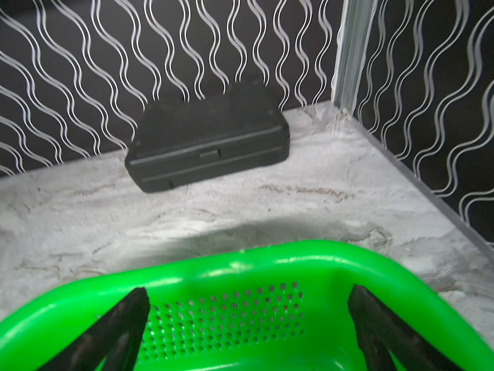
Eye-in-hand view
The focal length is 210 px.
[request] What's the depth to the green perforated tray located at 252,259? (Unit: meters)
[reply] ~0.121 meters
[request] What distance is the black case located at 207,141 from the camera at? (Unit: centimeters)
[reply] ~28.2 centimeters
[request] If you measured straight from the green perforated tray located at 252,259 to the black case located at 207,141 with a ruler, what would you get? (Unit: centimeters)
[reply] ~19.5 centimeters
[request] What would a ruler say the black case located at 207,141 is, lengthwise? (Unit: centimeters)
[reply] ~22.8 centimeters
